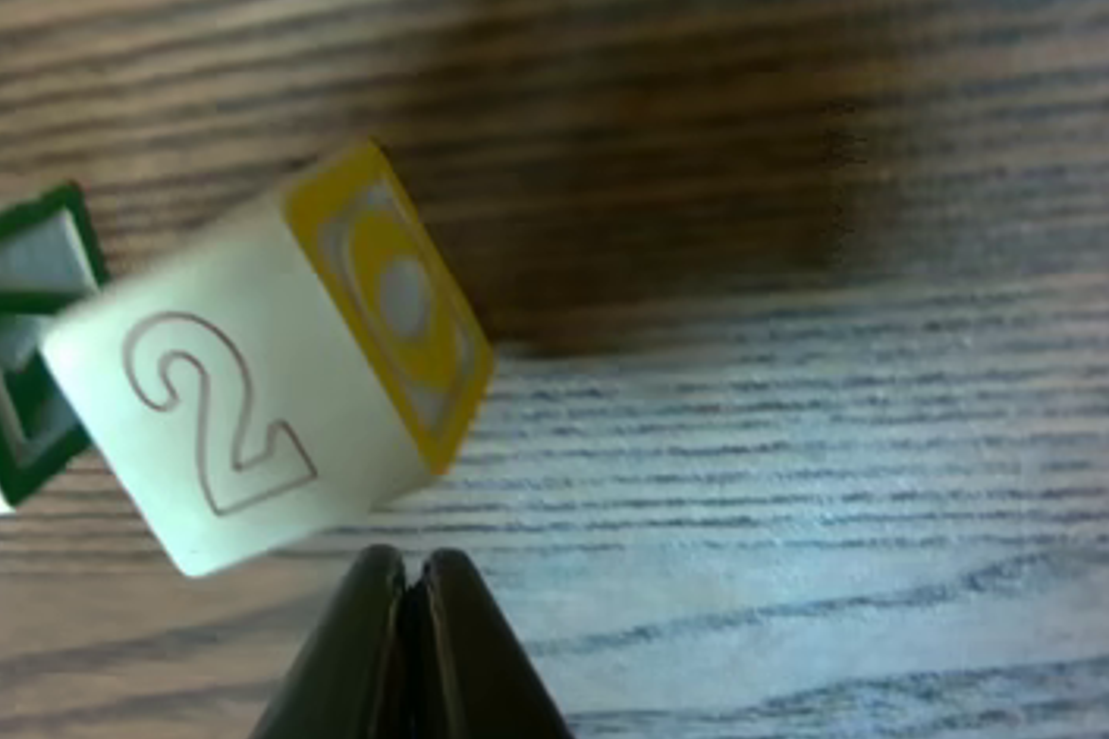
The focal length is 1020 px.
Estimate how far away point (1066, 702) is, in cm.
11.4
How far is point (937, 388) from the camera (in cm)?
10.8
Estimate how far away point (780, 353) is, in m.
0.111
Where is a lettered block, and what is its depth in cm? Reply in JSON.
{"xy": [274, 366], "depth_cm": 9.0}
